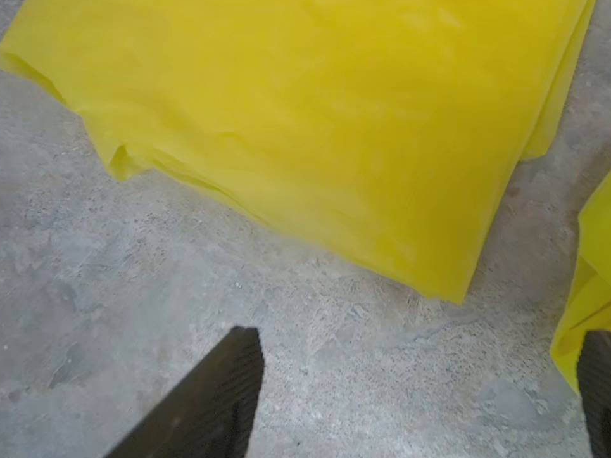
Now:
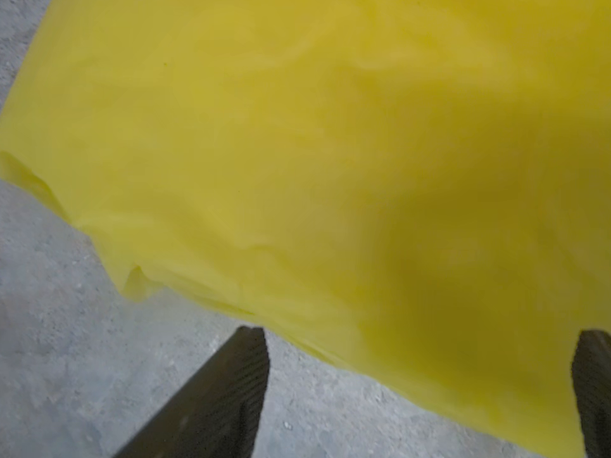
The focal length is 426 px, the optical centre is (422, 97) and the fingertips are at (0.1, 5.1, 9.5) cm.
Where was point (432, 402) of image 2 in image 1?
[357, 255]
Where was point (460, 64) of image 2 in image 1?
[392, 2]
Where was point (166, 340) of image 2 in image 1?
[140, 217]
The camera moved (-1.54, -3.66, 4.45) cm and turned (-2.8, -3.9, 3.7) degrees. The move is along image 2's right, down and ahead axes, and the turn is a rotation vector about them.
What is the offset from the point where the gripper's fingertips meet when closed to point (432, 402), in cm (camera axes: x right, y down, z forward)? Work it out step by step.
Match in image 1: (357, 255)
Lens distortion: small
Without the rotation = (357, 255) rotated by (2.8, 3.9, -3.7) degrees = (397, 234)
Disparity in y = 234 - 402 = -168 px
Pixels from centre = 234 - 97 = 137 px
Depth = (focal length * move down - pixels from centre * move ahead) / disparity = (426 * (-3.66) - 137 * 4.45) / (-168) = (-1559.16 - 609.65) / (-168) = -2168.81 / (-168) = 12.9 cm
Right of the camera: about 0.3 cm
Down from the camera: about 8.6 cm
Offset = (right, down, depth) - fingertips = (0.3, 8.6, 12.9) - (0.1, 5.1, 9.5) = (0.2, 3.5, 3.4) cm
Is that point where the fingertips would close? no
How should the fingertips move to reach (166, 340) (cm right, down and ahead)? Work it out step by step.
Match in image 1: (140, 217)
Lens distortion: small
Without the rotation = (140, 217) rotated by (2.8, 3.9, -3.7) degrees = (190, 207)
Disparity in y = 207 - 340 = -133 px
Pixels from centre = 207 - 97 = 110 px
Depth = (focal length * move down - pixels from centre * move ahead) / disparity = (426 * (-3.66) - 110 * 4.45) / (-133) = (-1559.16 - 489.5) / (-133) = -2048.66 / (-133) = 15.4 cm
Right of the camera: about -9.3 cm
Down from the camera: about 8.2 cm
Offset = (right, down, depth) - fingertips = (-9.3, 8.2, 15.4) - (0.1, 5.1, 9.5) = (-9.4, 3.1, 5.9) cm
Is that point where the fingertips would close? no
